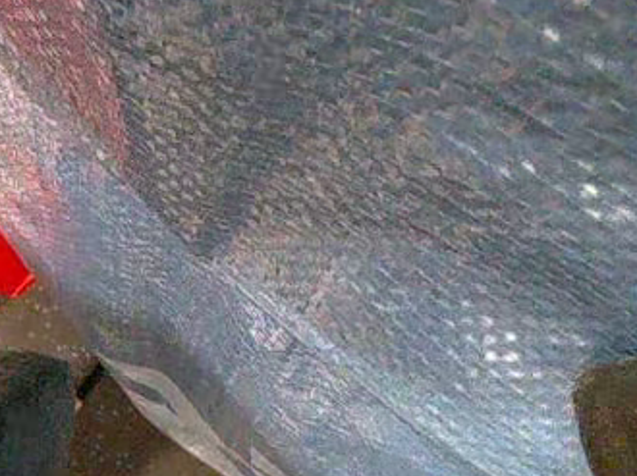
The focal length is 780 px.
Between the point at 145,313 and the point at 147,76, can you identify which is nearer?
the point at 147,76

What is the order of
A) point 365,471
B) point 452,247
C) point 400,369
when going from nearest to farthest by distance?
point 452,247 → point 400,369 → point 365,471

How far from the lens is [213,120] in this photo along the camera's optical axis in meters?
0.108

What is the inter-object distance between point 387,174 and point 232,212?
0.043 metres

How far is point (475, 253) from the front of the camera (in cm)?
10.2

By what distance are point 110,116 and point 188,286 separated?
6.6cm

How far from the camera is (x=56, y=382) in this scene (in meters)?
0.086

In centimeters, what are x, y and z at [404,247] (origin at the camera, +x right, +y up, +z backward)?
(1.2, -0.2, -11.0)

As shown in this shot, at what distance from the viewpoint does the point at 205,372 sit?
0.230 m

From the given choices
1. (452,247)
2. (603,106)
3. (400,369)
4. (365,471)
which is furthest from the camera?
(365,471)

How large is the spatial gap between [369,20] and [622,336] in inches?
2.08

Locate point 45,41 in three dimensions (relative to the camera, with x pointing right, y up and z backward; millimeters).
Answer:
(-44, 32, -124)

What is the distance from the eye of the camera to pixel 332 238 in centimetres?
12.0

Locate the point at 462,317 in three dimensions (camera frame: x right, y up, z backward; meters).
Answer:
(0.020, -0.012, -0.115)

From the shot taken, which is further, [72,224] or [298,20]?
[72,224]

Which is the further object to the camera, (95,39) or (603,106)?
(95,39)

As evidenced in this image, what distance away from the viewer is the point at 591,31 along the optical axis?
7.0 centimetres

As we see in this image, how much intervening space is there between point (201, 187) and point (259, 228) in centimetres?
1.2

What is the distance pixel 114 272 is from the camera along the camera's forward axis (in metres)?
0.220

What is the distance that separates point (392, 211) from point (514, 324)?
2.4 cm

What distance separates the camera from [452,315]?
0.380 ft

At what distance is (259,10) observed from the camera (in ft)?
0.272

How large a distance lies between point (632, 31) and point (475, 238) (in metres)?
0.035
